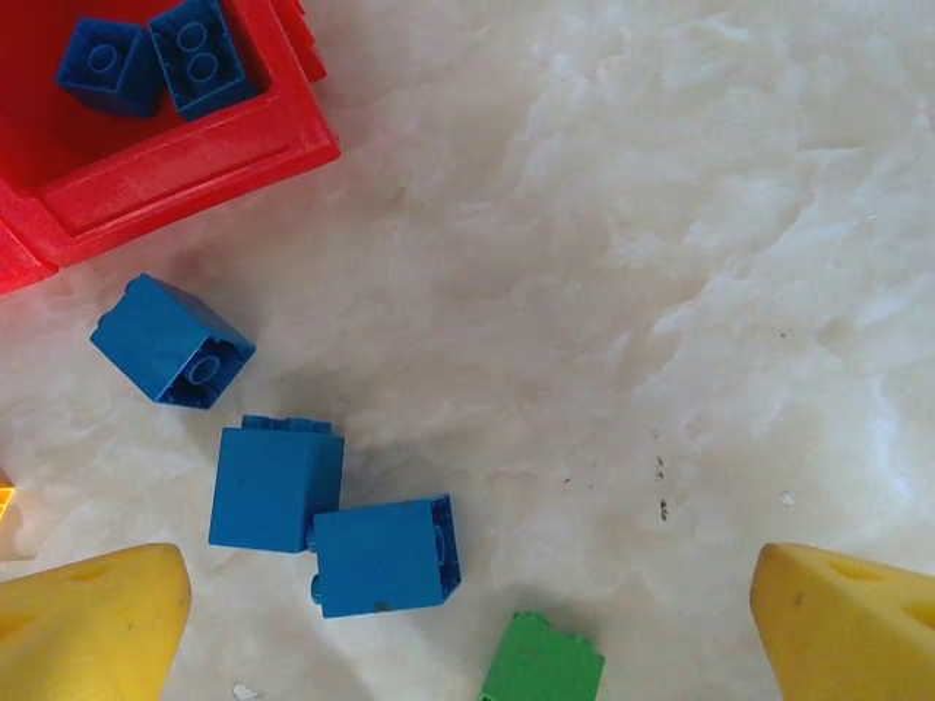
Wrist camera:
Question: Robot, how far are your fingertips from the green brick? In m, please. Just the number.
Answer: 0.102

